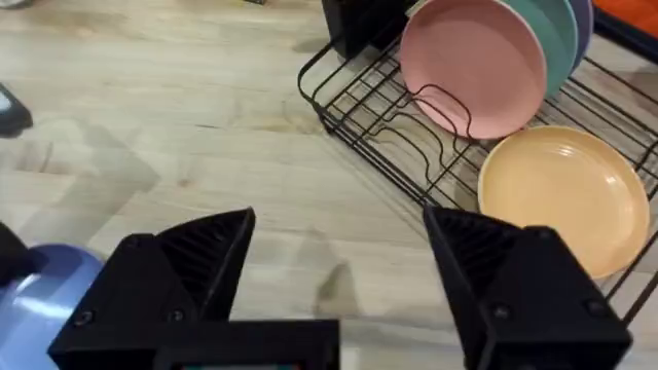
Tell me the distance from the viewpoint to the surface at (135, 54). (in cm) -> That's 56.9 cm.
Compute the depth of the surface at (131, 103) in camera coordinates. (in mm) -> Somewhere near 540 mm.
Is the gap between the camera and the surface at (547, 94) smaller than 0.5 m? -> Yes
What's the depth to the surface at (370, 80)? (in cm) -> About 52.9 cm from the camera.
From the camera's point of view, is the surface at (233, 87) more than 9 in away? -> Yes
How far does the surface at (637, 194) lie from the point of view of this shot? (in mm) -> Maybe 412 mm.
